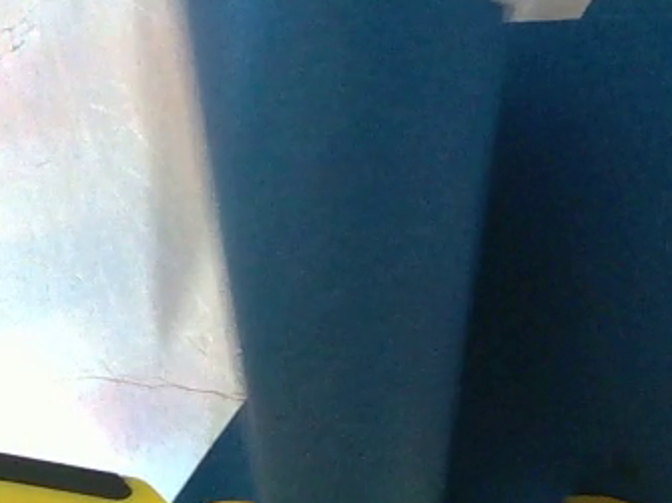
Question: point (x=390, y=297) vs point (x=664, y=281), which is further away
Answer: Point (x=390, y=297).

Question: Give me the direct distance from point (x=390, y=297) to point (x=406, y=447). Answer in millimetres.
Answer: 19 millimetres.

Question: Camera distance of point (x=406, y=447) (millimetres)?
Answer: 97 millimetres.

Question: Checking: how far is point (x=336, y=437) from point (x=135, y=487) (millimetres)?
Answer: 51 millimetres.

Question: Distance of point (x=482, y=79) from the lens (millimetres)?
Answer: 81 millimetres.

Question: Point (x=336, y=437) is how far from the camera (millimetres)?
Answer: 102 millimetres.

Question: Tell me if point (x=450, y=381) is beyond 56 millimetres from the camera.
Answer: Yes.

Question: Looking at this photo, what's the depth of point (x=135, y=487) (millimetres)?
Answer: 136 millimetres.

